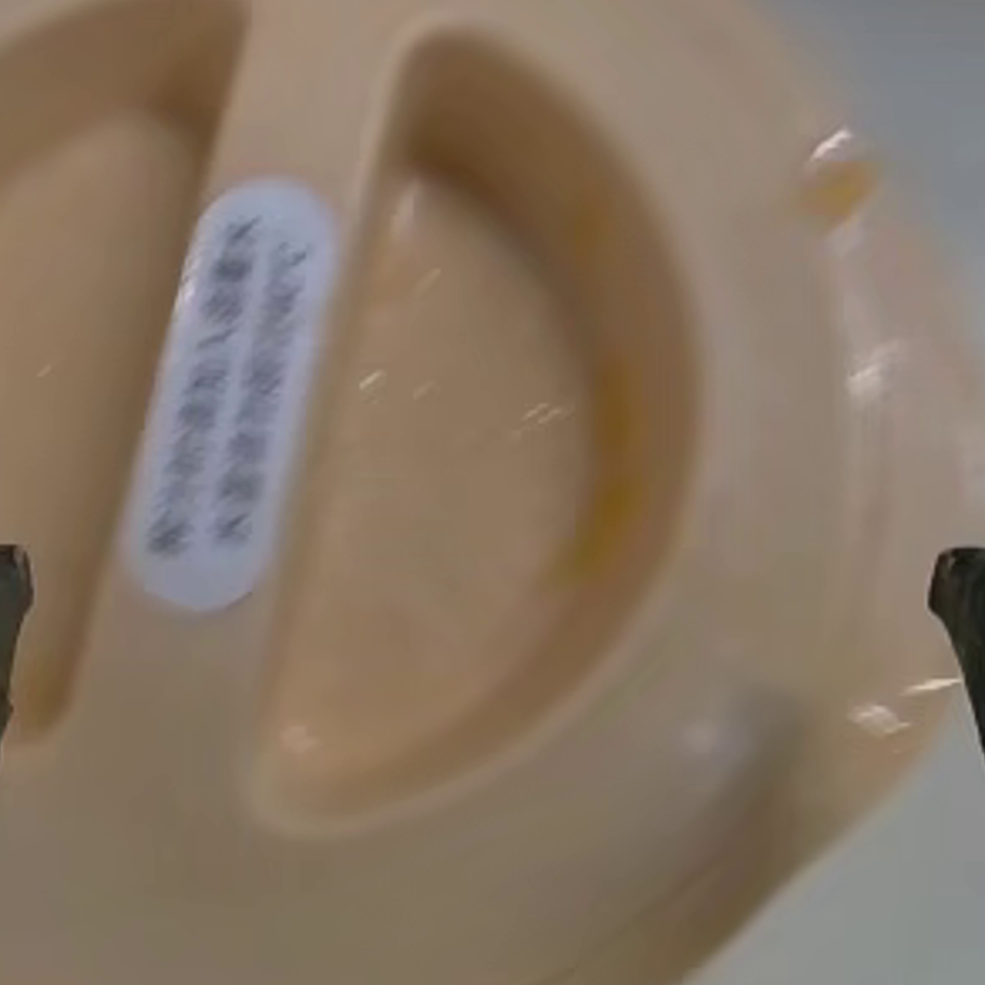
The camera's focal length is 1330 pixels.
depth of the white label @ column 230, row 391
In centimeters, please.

11.3 centimeters.

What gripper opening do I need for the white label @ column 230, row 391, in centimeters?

1.3 centimeters.

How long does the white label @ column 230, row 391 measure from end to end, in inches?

1.6 inches.

